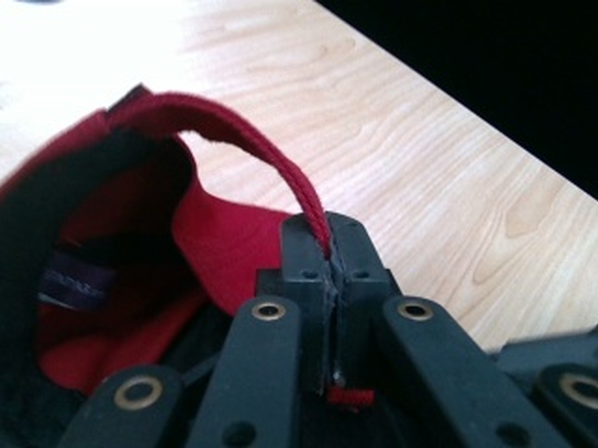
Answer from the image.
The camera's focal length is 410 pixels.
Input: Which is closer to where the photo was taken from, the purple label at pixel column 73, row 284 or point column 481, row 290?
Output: the purple label at pixel column 73, row 284
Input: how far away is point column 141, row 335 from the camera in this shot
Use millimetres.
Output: 163 millimetres
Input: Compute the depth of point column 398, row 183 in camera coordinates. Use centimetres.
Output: 28.4 centimetres
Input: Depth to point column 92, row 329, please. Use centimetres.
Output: 16.1 centimetres
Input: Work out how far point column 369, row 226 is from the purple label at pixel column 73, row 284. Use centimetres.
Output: 16.5 centimetres
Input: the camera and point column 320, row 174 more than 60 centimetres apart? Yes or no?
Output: no
